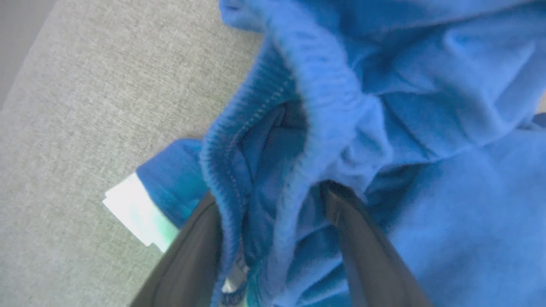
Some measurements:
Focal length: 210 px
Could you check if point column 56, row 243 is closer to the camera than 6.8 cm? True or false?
False
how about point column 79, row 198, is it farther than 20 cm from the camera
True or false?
False
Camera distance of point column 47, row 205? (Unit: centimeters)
10.6 cm
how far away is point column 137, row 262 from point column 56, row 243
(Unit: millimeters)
50 mm
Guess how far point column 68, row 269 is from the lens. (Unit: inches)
4.2 in
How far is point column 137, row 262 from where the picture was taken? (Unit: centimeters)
10.2 cm
